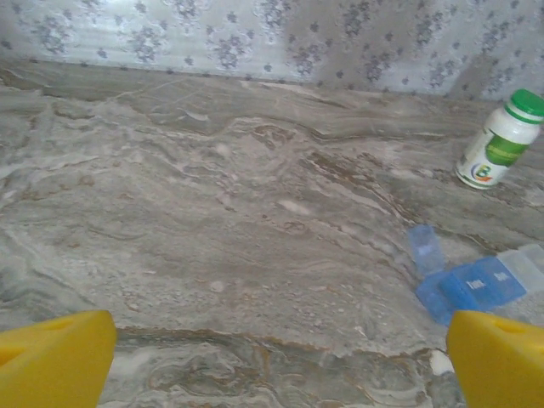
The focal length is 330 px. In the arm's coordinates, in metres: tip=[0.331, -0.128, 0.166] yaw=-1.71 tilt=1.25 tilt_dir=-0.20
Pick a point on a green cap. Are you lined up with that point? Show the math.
Green cap: pixel (528, 103)
Going straight down, the gripper lands: below the image
Gap right in the image: about 0.261 m
Gap up in the image: about 0.272 m
Image right, in the arm's axes = (cos(yaw), sin(yaw)) = (cos(-1.71), sin(-1.71)) = (-0.139, -0.990)
Image up, in the arm's axes = (-sin(yaw), cos(yaw)) = (0.990, -0.139)
Move = gap right * image right + gap up * image up = 0.261 * (-0.139, -0.990) + 0.272 * (0.990, -0.139) = (0.233, -0.296) m
Target = tip + move = (0.331, -0.128) + (0.233, -0.296) = (0.564, -0.424) m
Length of the move = sqrt(0.233^2 + (-0.296)^2) = 0.377 m
Lined up (within 0.02 m)? 0.377 >= 0.02, so no
